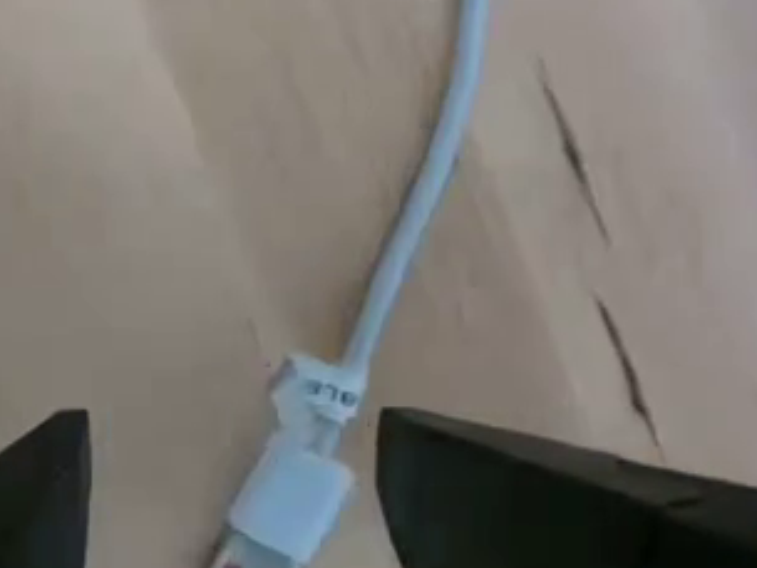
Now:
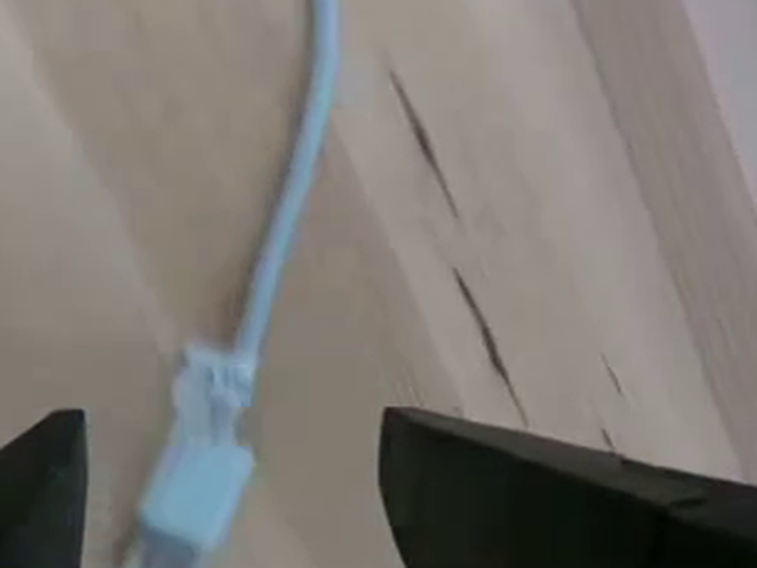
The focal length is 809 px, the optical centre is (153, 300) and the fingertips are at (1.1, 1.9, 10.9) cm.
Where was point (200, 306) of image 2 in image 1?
[318, 319]
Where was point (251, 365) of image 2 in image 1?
[361, 379]
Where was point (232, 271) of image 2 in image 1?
[353, 285]
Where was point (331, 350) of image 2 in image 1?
[450, 372]
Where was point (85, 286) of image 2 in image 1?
[195, 288]
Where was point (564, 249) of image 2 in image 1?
[731, 283]
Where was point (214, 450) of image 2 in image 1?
[311, 462]
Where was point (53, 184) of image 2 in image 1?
[171, 186]
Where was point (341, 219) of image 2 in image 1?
[475, 239]
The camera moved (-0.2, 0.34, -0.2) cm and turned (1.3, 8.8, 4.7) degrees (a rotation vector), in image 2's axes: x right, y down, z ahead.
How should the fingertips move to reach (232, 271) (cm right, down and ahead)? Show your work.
Same point in image 1: (353, 285)
Lens distortion: small
With the camera's turn undone = (353, 285) rotated by (-1.3, -8.8, -4.7) degrees = (224, 293)
Shift in y = 293 − 271 = 22 px
Pixels from centre = 293 − 300 = -7 px
Depth = (focal length × move down − pixels from centre × move ahead) / shift = (809 × 0.34 − (-7) × (-0.2)) / 22 = (275.06 − 1.4) / 22 = 273.66 / 22 = 12.4 cm
Right of the camera = (x − centre x) × depth / focal length = (232 − 153) × 12.4 / 809 = 1.2 cm
Down from the camera = (y − centre y) × depth / focal length = (271 − 300) × 12.4 / 809 = -0.4 cm
From the fingertips = (right, down, depth) − fingertips = (1.2, -0.4, 12.4) − (1.1, 1.9, 10.9) = (0.1, -2.3, 1.5) cm
Between the fingers? no
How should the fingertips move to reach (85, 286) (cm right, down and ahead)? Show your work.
Same point in image 1: (195, 288)
Lens distortion: small
With the camera's turn undone = (195, 288) rotated by (-1.3, -8.8, -4.7) degrees = (70, 308)
Shift in y = 308 − 286 = 22 px
Pixels from centre = 308 − 300 = 8 px
Depth = (focal length × move down − pixels from centre × move ahead) / shift = (809 × 0.34 − 8 × (-0.2)) / 22 = (275.06 − (-1.6)) / 22 = 276.66 / 22 = 12.6 cm
Right of the camera = (x − centre x) × depth / focal length = (85 − 153) × 12.6 / 809 = -1.1 cm
Down from the camera = (y − centre y) × depth / focal length = (286 − 300) × 12.6 / 809 = -0.2 cm
From the fingertips = (right, down, depth) − fingertips = (-1.1, -0.2, 12.6) − (1.1, 1.9, 10.9) = (-2.2, -2.1, 1.7) cm
Between the fingers? no
